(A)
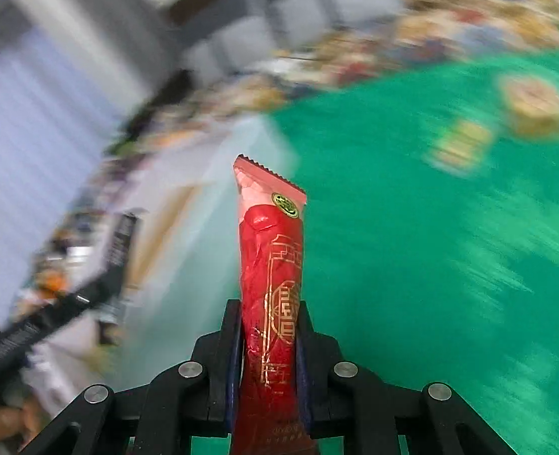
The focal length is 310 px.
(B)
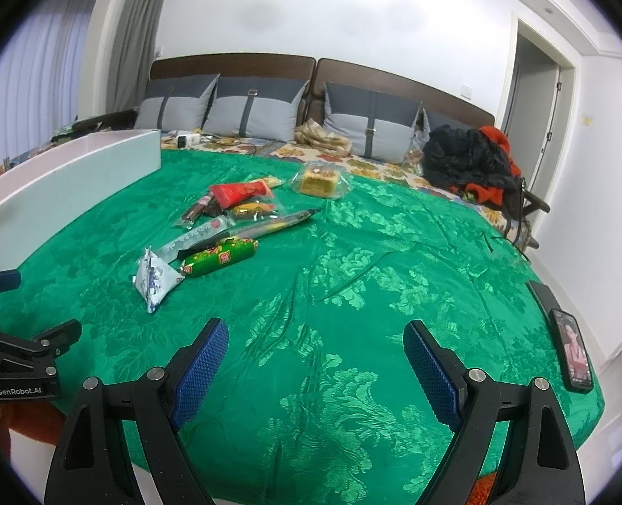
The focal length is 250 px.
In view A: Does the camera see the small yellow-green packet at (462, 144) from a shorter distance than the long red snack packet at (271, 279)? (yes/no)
no
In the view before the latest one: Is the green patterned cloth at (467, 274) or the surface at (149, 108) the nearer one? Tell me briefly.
the green patterned cloth at (467, 274)
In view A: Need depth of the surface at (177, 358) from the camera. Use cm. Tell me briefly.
Looks like 34.1cm.
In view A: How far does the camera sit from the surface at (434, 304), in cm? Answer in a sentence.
It's roughly 24.3cm from the lens.
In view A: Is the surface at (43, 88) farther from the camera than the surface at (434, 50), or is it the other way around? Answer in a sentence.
That's the surface at (43, 88).
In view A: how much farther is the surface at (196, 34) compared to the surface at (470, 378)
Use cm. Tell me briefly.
Estimated 117.0cm.
